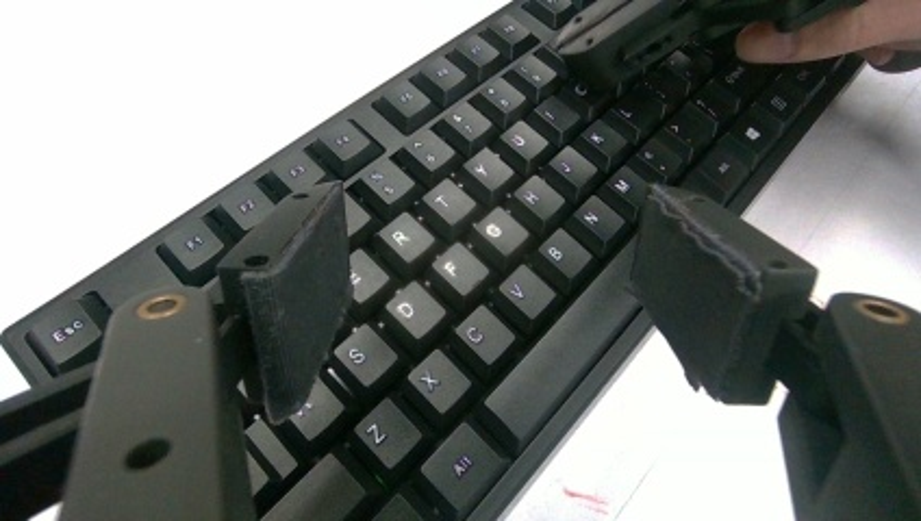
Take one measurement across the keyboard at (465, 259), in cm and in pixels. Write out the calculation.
True span ≈ 13.1 cm
Edges: (361, 99), (572, 422)
Apparent span = √((572 − 361)² + (422 − 99)²) = 386 px
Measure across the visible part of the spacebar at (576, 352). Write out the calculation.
True span ≈ 1.6 cm
Edges: (550, 330), (591, 365)
Apparent span = √((591 − 550)² + (365 − 330)²) = 54 px
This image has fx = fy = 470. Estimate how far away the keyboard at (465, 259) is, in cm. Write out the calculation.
Distance from the camera = focal length × true span / apparent span = 470 × 13.1 / 386 = 16.0 cm
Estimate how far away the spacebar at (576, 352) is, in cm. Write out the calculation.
Distance from the camera = focal length × true span / apparent span = 470 × 1.6 / 54 = 13.9 cm
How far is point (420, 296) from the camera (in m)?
0.138
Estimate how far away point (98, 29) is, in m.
0.203
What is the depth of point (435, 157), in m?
0.160
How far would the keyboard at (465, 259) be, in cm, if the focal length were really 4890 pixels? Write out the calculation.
Distance from the camera = focal length × true span / apparent span = 4890 × 13.1 / 386 = 166.0 cm
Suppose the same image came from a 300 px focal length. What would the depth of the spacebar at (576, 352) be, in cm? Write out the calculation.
Distance from the camera = focal length × true span / apparent span = 300 × 1.6 / 54 = 8.9 cm
